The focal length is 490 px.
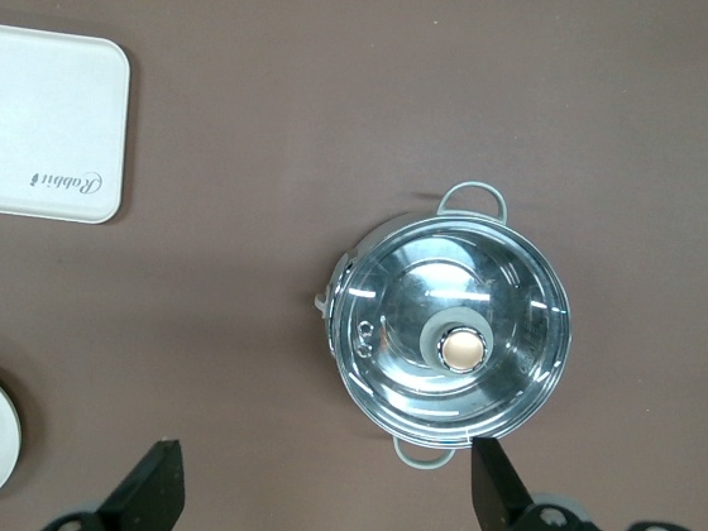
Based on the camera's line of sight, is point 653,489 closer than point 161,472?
No

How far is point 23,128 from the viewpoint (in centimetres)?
60.3

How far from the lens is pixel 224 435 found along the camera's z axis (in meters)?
0.651

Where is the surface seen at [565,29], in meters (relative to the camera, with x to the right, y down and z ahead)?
(0.260, -0.290, 0.595)

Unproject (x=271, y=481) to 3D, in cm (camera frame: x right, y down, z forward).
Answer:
(-11.2, 29.1, 65.8)

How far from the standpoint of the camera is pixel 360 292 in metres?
0.515

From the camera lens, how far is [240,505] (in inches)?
26.06

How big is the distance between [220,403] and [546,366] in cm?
41.0

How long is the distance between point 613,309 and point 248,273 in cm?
47.7

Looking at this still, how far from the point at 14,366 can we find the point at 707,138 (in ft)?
3.081

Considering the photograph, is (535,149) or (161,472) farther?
(535,149)

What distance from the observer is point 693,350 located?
0.638 metres

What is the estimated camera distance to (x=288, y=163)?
0.613m

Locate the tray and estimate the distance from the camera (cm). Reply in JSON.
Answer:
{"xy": [27, 120], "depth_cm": 60.3}

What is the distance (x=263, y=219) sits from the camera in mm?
620

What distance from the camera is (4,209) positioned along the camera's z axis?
24.22 inches

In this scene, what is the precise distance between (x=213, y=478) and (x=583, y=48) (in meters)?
0.732

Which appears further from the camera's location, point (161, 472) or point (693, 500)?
point (693, 500)
